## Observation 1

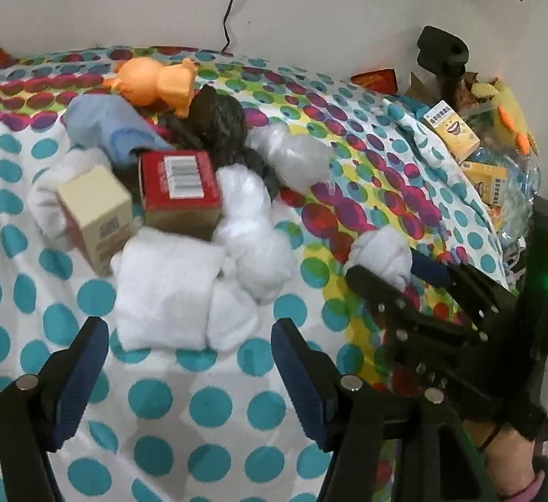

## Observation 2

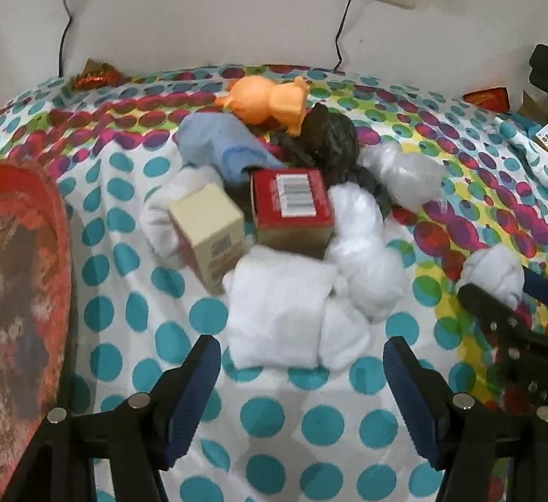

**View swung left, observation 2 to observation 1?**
no

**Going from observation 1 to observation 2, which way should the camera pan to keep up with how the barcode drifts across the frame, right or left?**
right

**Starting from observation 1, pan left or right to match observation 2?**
left

